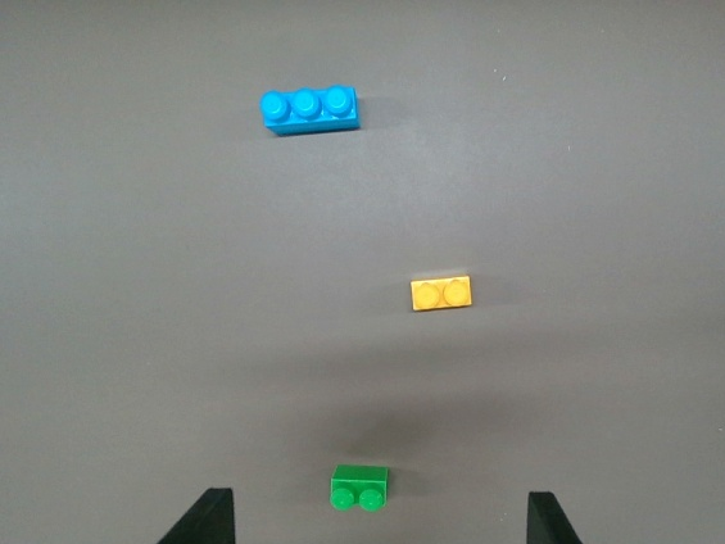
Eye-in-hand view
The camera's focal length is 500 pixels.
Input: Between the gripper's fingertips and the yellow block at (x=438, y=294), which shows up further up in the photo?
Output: In the photo, the yellow block at (x=438, y=294) appears further up.
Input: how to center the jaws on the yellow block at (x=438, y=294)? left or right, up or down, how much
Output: Just 3.5 centimetres right and 5.0 centimetres up.
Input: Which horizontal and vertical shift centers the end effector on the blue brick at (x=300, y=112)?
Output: Go 10.3 centimetres left and 23.2 centimetres up.
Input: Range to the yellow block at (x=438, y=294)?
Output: I'd say 52.8 centimetres.
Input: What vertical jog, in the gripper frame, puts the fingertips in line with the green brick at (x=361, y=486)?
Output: It's 16.8 centimetres down.
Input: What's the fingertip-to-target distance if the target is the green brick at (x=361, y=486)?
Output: My estimate: 42.0 centimetres.
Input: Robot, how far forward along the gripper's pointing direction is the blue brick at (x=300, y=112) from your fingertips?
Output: Approx. 34.7 centimetres.
